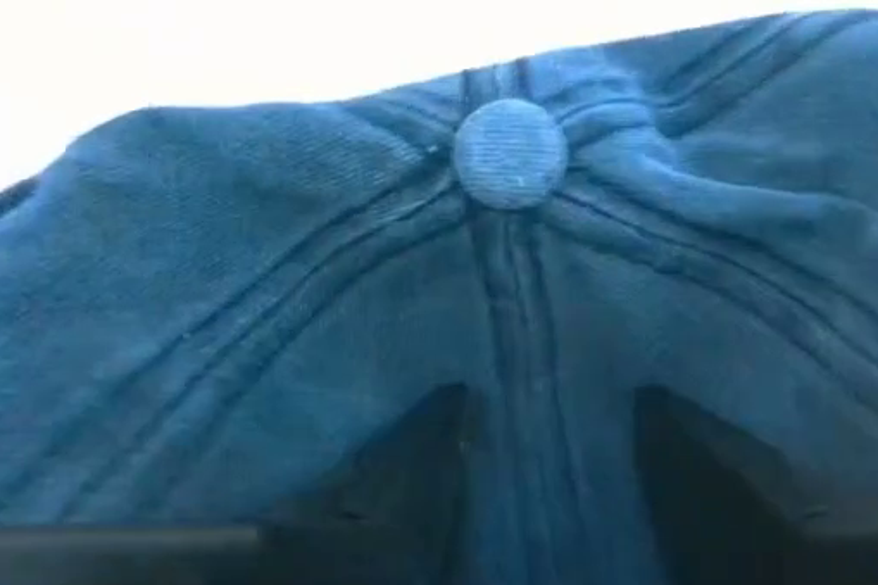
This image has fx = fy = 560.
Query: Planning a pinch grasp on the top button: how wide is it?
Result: 2.1 centimeters
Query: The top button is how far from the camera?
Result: 10.3 centimeters
